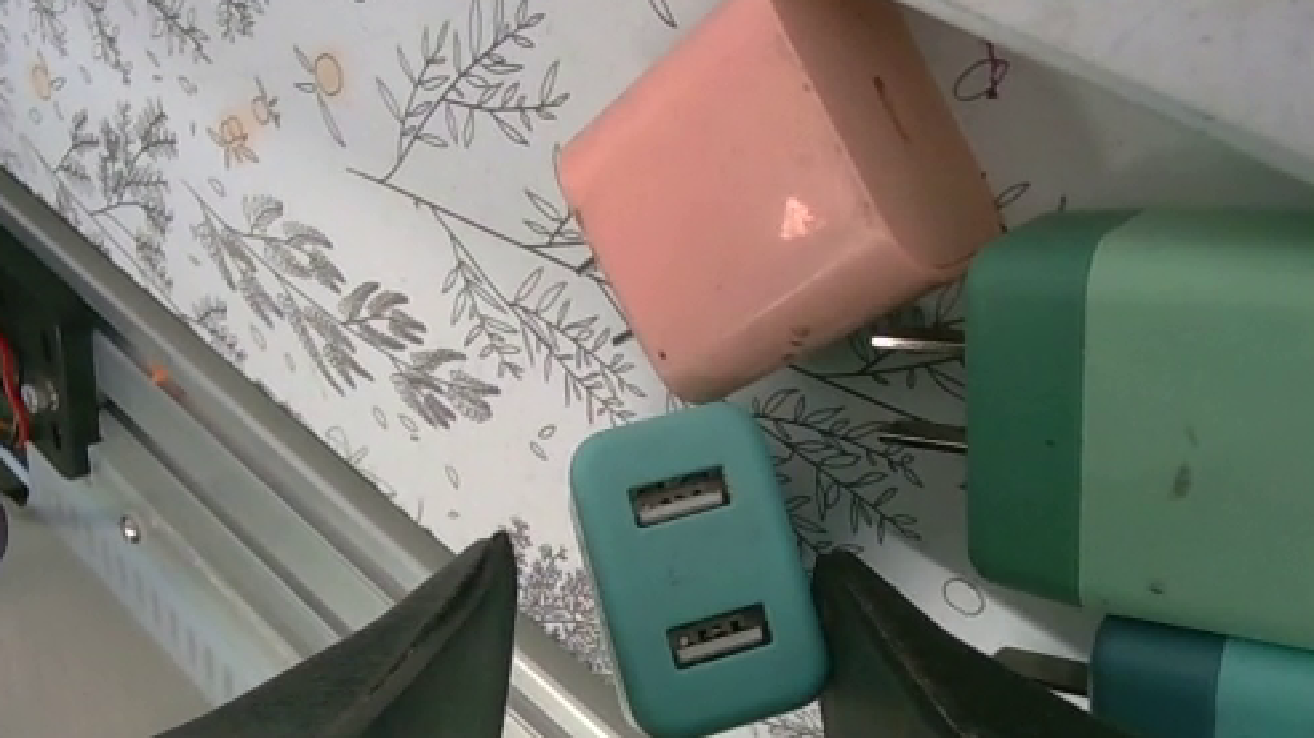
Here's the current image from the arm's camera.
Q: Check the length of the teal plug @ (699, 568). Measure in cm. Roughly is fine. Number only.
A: 4
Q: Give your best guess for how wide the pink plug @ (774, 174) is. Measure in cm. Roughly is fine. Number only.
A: 5
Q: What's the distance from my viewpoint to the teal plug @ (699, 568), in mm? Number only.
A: 133
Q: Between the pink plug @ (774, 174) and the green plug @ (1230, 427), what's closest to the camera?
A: green plug
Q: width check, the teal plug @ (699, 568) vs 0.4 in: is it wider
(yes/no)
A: Yes
